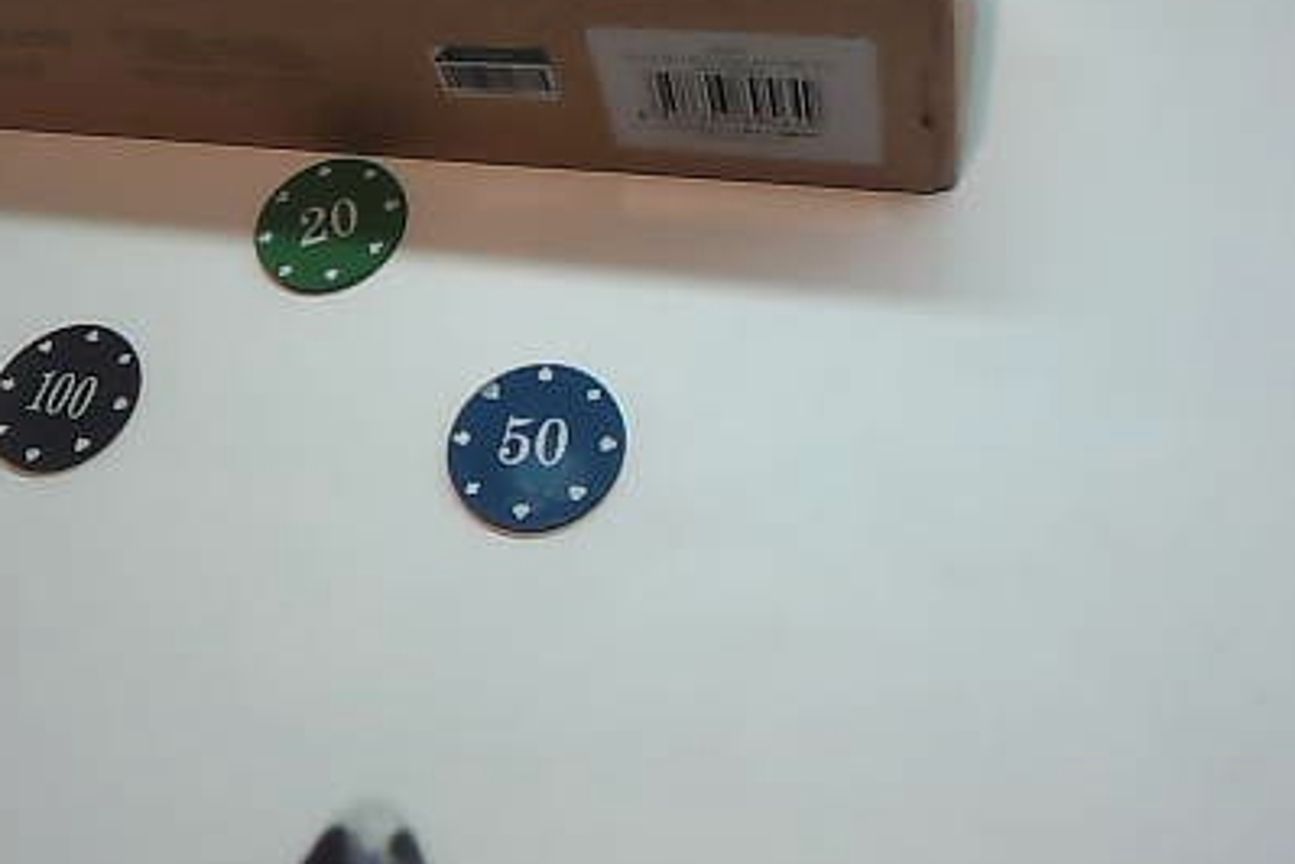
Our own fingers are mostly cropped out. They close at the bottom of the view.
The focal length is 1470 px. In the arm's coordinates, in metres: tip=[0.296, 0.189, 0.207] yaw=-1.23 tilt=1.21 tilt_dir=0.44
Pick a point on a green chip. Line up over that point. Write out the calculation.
Green chip: at (332, 219)
Going straight down, the gripper lands: below the picture
Error right in the picture ≈ -0.085 m
Error up in the picture ≈ 0.195 m
Picture right, in the arm's axes = (cos(yaw), sin(yaw)) = (cos(-1.23), sin(-1.23)) = (0.334, -0.942)
Picture up, in the arm's axes = (-sin(yaw), cos(yaw)) = (0.942, 0.334)
Move = error right * picture right + error up * picture up = -0.085 * (0.334, -0.942) + 0.195 * (0.942, 0.334) = (0.155, 0.145) m
Target = tip + move = (0.296, 0.189) + (0.155, 0.145) = (0.451, 0.334) m
Distance to move = sqrt(0.155^2 + 0.145^2) = 0.212 m
Already lined up (within 0.02 m)? 0.212 >= 0.02, so no
